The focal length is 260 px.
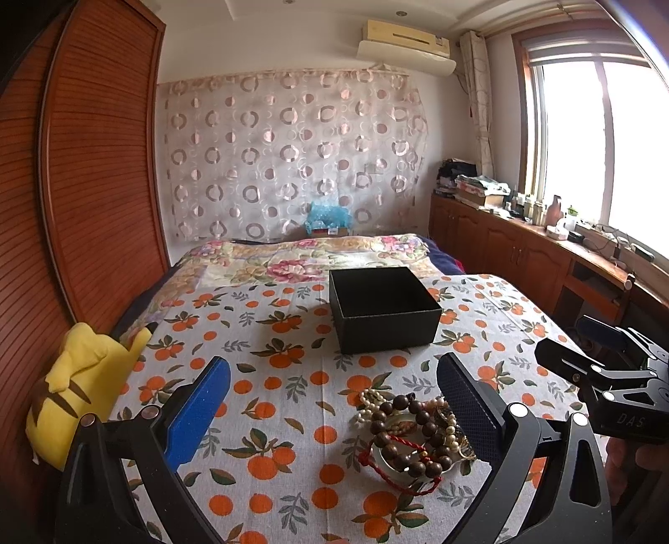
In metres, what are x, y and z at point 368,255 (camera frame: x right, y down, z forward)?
(0.185, -0.155, 1.377)

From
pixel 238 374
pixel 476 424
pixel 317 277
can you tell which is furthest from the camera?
pixel 317 277

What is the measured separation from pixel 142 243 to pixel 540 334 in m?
1.393

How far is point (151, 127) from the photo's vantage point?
32.89 inches

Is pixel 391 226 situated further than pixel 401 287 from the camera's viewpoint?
Yes

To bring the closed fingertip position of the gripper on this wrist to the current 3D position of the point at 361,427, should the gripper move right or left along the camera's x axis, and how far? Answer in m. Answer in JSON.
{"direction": "right", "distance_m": 0.026}

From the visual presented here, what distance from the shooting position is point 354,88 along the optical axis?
1.673 metres

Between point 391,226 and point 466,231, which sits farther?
point 391,226

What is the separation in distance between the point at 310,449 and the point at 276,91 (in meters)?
2.236

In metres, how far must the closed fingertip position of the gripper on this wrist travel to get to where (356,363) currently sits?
0.179

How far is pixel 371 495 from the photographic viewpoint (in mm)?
156

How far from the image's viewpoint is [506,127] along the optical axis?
1478 millimetres

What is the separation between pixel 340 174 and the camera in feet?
6.654

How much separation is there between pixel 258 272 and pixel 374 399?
104.6 centimetres

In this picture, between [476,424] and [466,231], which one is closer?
[476,424]

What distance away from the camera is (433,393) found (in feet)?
0.826

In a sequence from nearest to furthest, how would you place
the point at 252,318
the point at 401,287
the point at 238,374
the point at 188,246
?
the point at 238,374 < the point at 252,318 < the point at 401,287 < the point at 188,246

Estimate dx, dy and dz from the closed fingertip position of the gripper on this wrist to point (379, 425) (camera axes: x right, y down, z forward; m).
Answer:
(0.039, 0.085, 0.063)

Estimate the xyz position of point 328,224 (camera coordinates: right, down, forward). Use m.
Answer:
(-0.044, -0.493, 2.074)

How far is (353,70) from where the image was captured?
5.199 ft

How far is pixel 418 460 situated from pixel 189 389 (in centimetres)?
18.6

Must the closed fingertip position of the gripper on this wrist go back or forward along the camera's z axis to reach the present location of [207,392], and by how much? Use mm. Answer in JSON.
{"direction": "back", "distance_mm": 45}

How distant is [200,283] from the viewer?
99.2cm

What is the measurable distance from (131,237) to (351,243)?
1.167 m

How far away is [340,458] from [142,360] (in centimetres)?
28.5

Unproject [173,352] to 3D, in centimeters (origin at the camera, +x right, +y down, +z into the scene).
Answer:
(-22.1, 9.2, 29.5)

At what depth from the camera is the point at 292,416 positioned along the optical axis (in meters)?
0.229
